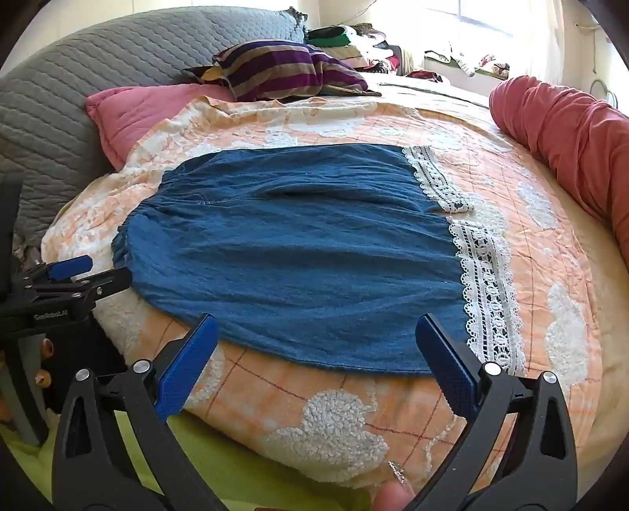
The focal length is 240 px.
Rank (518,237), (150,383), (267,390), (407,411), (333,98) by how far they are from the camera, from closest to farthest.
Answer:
1. (150,383)
2. (407,411)
3. (267,390)
4. (518,237)
5. (333,98)

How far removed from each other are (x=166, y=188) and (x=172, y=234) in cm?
13.3

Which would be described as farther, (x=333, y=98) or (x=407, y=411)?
(x=333, y=98)

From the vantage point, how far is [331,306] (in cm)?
19.1

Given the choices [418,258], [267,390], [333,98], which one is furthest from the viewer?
[333,98]

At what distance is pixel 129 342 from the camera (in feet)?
0.626

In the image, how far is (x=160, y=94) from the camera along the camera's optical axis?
0.524 metres

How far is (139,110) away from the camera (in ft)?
1.567

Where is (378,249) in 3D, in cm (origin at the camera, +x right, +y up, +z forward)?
(6.3, 0.2, 22.9)

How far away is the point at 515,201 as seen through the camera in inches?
11.97

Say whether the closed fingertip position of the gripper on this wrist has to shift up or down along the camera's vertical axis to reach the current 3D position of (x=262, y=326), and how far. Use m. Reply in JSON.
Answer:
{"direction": "down", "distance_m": 0.022}

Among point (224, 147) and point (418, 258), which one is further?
point (224, 147)

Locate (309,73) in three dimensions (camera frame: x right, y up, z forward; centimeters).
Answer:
(-1.6, 62.0, 67.9)

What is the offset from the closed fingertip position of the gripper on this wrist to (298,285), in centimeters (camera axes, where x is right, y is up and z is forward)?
(-1.4, 0.6, 7.9)

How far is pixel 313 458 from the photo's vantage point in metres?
0.123

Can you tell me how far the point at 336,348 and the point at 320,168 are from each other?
294 millimetres

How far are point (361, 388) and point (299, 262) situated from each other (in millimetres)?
124

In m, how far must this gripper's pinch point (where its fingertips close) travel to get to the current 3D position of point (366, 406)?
0.081

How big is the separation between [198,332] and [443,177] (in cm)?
41.0

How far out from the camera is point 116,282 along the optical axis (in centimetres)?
13.8

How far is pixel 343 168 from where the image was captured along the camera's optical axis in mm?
367

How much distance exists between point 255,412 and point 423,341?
0.429ft

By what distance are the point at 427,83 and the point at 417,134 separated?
1100 mm

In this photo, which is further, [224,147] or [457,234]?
[224,147]

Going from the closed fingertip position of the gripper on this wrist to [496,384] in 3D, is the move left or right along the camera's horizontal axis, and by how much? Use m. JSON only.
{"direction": "right", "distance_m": 0.057}

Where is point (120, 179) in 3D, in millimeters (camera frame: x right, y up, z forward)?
(-462, 172, 426)

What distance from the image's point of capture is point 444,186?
1.109 ft
